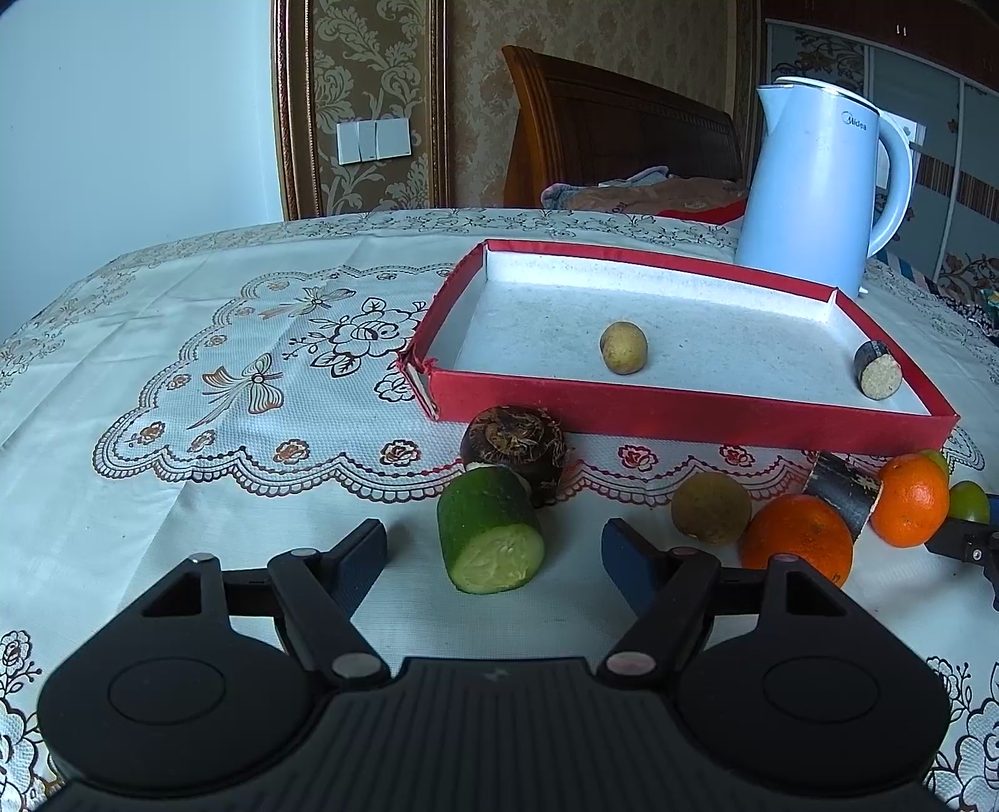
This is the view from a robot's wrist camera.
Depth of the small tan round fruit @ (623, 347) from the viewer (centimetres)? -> The depth is 24.3 cm.
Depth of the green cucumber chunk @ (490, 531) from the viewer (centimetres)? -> The depth is 13.8 cm.
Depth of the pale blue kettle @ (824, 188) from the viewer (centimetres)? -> The depth is 32.4 cm.
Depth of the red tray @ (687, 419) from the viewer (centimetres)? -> The depth is 20.1 cm.
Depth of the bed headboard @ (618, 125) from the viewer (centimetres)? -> The depth is 127.3 cm.
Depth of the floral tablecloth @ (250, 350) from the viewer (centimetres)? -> The depth is 28.4 cm.
